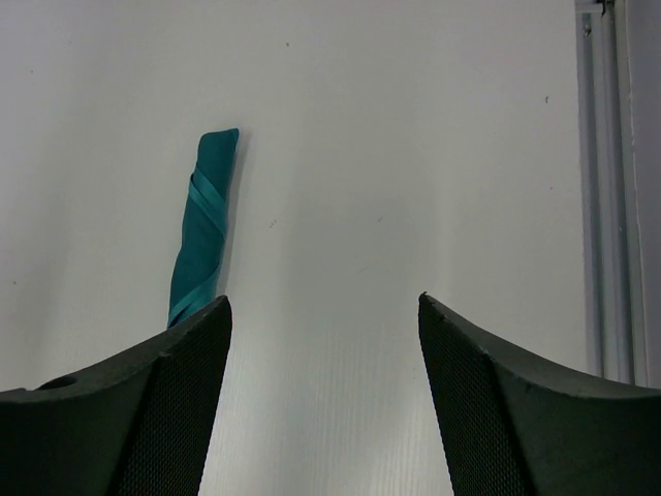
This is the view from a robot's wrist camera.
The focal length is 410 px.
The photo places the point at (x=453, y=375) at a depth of 11.2 centimetres.
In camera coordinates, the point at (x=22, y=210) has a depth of 43.7 centimetres.
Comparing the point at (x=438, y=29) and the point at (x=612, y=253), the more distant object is the point at (x=438, y=29).
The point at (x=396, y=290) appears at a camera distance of 37.2 centimetres.
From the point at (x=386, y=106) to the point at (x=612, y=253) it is 25.1 centimetres.
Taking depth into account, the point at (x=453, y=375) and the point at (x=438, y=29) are 41.2 centimetres apart.
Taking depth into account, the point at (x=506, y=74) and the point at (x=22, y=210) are 53.1 centimetres apart.
